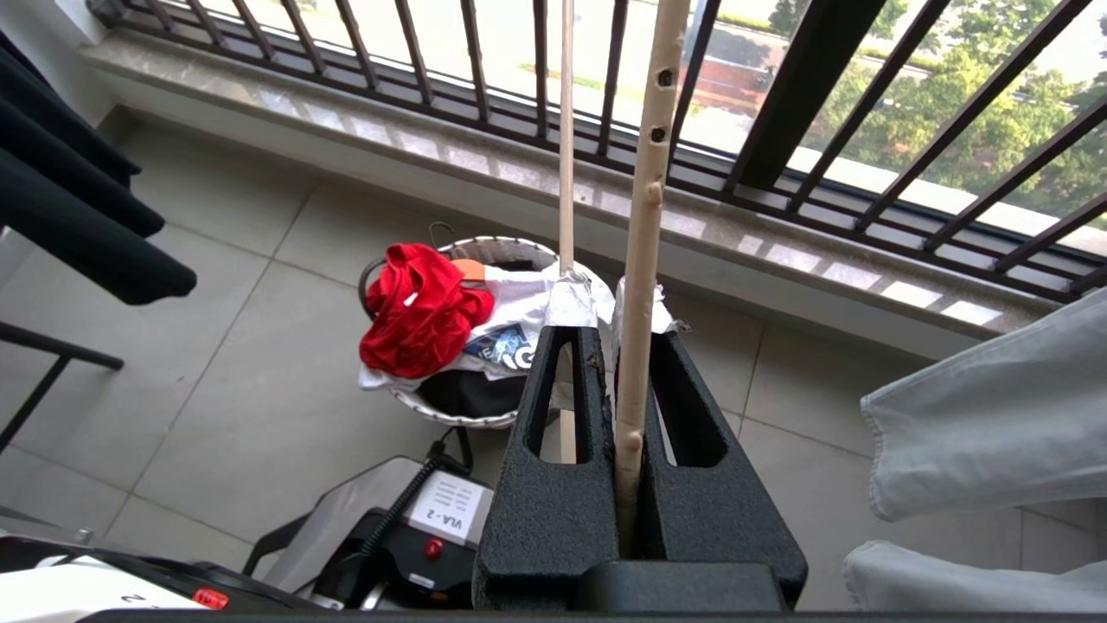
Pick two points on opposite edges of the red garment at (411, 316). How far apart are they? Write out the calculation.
True span ≈ 21.6 cm
Edge pixels: (371, 368), (452, 264)
Apparent span = √((452 − 371)² + (368 − 264)²) = 132 px
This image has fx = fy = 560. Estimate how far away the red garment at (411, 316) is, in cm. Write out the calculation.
Depth = focal length × true span ÷ apparent span = 560 × 21.6 ÷ 132 = 91.6 cm
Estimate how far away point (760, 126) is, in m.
0.94
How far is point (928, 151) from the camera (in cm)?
85.5
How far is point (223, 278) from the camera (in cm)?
139.1
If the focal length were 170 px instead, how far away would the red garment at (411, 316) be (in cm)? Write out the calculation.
Depth = focal length × true span ÷ apparent span = 170 × 21.6 ÷ 132 = 27.8 cm
